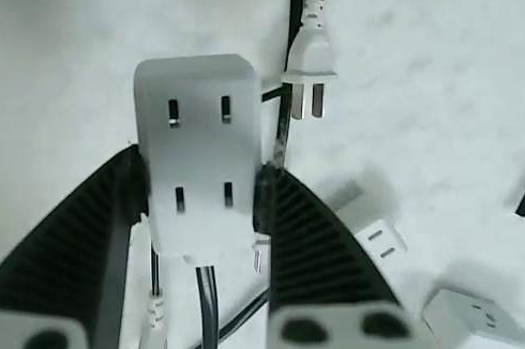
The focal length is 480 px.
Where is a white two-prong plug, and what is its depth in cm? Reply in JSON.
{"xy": [308, 73], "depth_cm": 21.6}
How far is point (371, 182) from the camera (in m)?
0.248
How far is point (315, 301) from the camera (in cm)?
8.4
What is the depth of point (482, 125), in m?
0.249
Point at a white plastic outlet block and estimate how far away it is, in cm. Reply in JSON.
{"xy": [196, 102], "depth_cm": 12.3}
